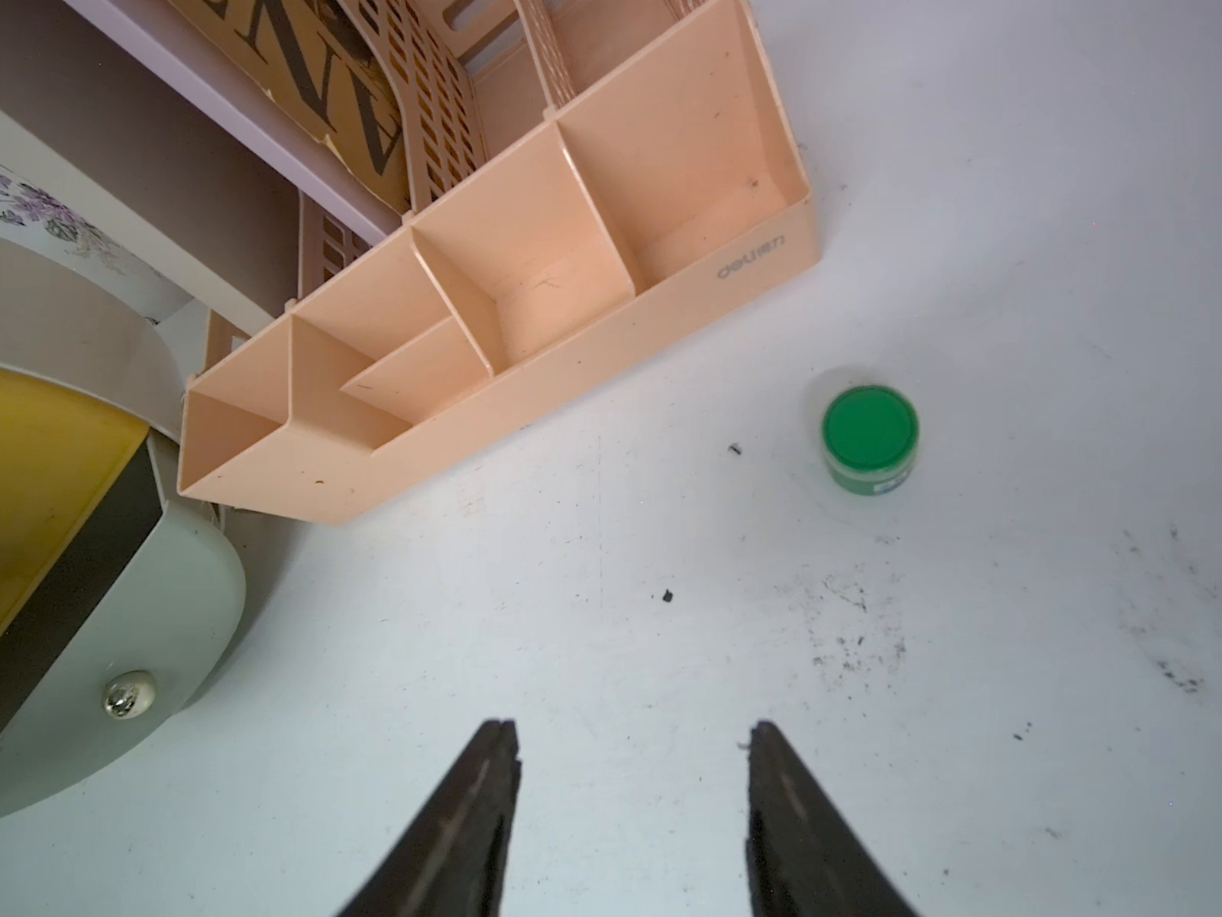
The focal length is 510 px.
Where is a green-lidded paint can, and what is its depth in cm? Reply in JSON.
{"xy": [868, 428], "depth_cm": 18.6}
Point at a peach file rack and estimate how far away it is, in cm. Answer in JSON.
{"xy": [639, 215], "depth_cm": 26.7}
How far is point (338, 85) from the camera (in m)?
0.244
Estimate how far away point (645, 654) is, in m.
0.231
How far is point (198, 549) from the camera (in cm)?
28.2
